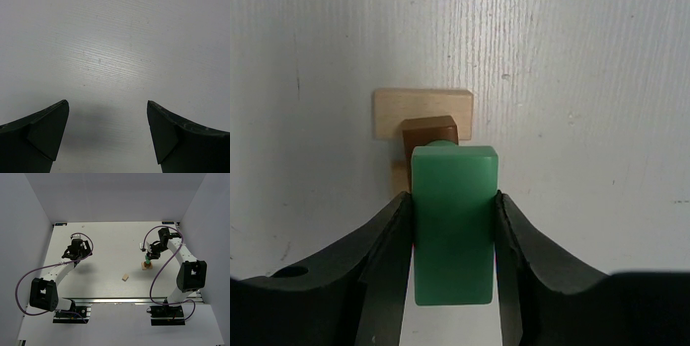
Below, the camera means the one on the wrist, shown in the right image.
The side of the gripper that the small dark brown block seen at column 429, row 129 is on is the left.
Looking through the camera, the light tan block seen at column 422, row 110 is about 235 millimeters away.
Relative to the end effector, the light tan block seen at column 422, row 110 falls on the left.
